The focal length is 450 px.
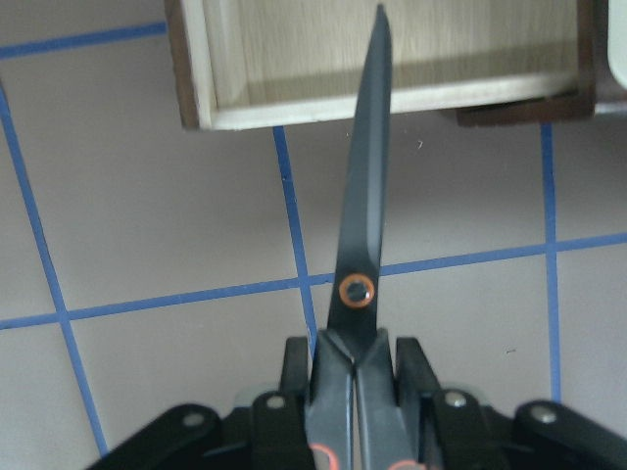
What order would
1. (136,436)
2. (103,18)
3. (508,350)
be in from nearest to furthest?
(136,436) < (103,18) < (508,350)

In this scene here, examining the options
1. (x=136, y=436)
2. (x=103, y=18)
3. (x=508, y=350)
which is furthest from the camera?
(x=508, y=350)

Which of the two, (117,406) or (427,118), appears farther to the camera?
(117,406)

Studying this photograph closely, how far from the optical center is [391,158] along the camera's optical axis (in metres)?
0.416

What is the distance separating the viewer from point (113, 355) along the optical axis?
17.84 inches

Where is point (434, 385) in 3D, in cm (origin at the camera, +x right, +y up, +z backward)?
(3.2, -4.1, -12.4)

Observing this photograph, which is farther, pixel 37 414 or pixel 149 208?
pixel 37 414

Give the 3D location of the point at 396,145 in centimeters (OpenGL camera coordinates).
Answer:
(7.2, 8.1, -41.4)

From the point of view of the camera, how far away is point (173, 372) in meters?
0.457

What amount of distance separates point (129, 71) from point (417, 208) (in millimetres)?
287

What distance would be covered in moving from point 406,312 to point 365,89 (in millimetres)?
334

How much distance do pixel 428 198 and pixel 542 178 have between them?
0.106m

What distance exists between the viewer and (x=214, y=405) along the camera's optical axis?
464 mm

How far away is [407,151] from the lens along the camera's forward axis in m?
0.414

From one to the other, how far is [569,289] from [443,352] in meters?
0.136

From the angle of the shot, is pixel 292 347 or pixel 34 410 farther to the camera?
pixel 34 410

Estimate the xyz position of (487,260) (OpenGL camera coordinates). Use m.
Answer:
(0.162, -0.026, -0.433)

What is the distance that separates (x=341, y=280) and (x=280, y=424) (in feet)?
0.155

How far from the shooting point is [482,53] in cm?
33.4

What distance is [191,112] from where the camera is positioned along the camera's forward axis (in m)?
0.264

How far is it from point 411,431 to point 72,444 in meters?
0.474

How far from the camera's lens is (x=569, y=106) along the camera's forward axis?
24.1cm

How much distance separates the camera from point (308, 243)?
430 mm
